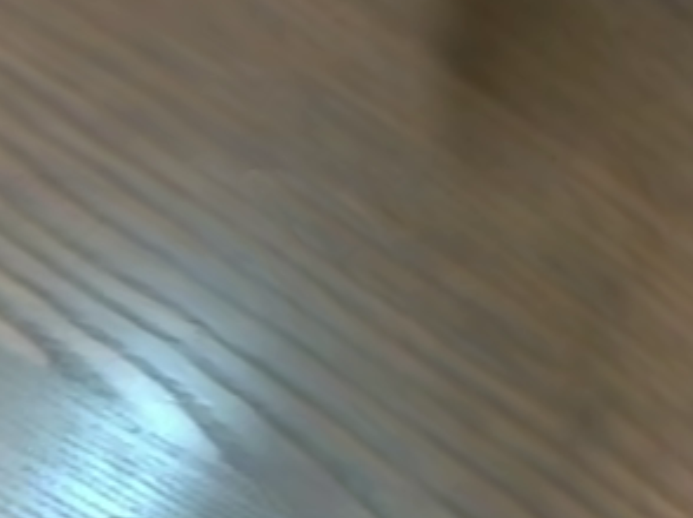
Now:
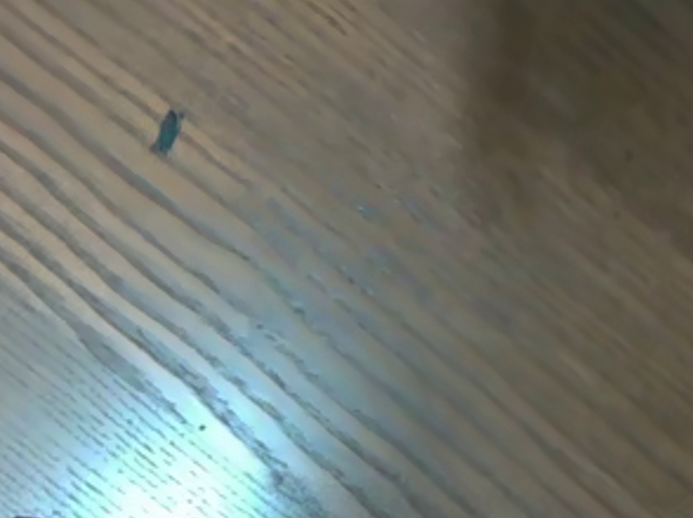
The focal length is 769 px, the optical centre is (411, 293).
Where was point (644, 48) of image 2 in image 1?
out of view
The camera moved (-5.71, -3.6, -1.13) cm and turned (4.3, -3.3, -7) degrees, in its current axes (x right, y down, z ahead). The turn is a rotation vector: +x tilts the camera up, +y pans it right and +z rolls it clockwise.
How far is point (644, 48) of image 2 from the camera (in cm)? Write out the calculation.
Match in image 1: out of view, so can't triangulate
Depth by eye ≈ 24.1 cm
